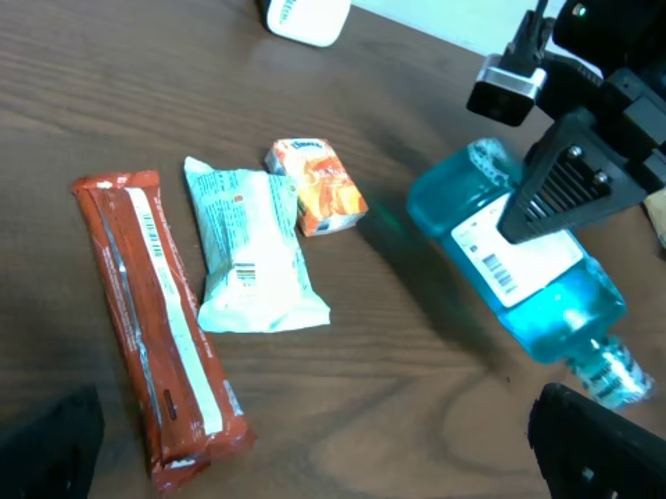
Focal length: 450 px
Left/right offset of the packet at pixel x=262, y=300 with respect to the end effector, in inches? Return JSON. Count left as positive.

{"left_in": 1.1}

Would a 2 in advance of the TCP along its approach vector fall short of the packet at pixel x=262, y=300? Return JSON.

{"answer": true}

